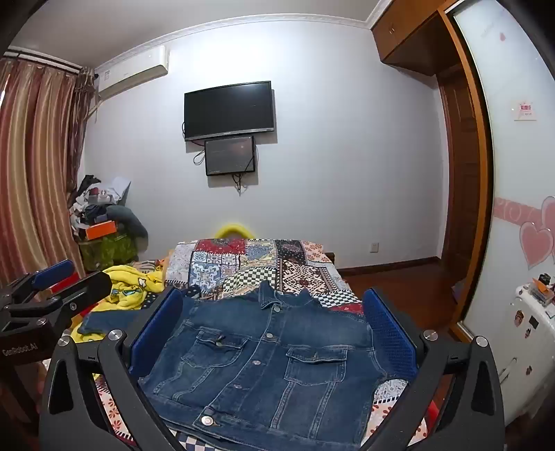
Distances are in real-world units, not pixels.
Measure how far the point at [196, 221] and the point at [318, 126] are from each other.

1.3 metres

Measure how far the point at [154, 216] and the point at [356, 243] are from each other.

1.8 metres

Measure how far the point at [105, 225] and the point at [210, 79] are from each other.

1.4 metres

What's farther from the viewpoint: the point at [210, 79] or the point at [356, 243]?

The point at [356, 243]

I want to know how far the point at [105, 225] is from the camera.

1.3 metres

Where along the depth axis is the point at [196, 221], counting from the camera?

1.7 metres

